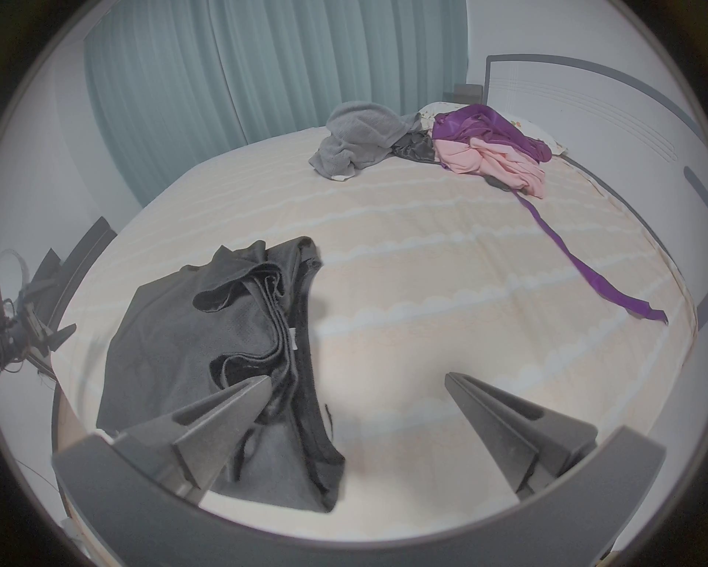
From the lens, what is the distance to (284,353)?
12.9cm

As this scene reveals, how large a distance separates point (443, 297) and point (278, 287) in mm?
140

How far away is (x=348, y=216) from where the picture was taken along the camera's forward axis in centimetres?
24.1

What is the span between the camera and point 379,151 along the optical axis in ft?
1.182

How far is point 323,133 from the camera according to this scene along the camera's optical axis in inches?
27.95

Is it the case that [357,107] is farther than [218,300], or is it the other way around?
[357,107]

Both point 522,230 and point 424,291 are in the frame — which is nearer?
point 424,291

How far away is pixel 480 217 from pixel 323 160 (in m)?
0.274

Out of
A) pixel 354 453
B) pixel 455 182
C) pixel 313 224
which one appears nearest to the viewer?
pixel 354 453

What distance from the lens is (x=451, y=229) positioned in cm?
20.6

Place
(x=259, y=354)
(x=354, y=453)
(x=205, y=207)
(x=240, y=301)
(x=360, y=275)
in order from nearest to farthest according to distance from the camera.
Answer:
(x=354, y=453), (x=259, y=354), (x=240, y=301), (x=360, y=275), (x=205, y=207)

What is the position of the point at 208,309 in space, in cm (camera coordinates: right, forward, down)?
(-13.5, 15.1, 2.4)

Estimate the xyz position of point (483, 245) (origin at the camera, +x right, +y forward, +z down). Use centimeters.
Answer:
(14.4, 18.5, -4.3)

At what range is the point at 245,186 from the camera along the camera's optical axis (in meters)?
0.381

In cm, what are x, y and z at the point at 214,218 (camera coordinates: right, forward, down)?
(-26.6, 30.5, -12.5)

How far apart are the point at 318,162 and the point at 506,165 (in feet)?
1.141

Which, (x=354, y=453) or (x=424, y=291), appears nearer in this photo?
(x=354, y=453)

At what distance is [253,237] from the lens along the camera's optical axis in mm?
241

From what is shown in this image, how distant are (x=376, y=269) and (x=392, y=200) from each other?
0.135 m

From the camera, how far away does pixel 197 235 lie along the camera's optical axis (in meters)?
0.278

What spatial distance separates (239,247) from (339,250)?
0.141 m

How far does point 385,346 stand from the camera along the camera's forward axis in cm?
13.5

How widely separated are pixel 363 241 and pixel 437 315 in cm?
11.0
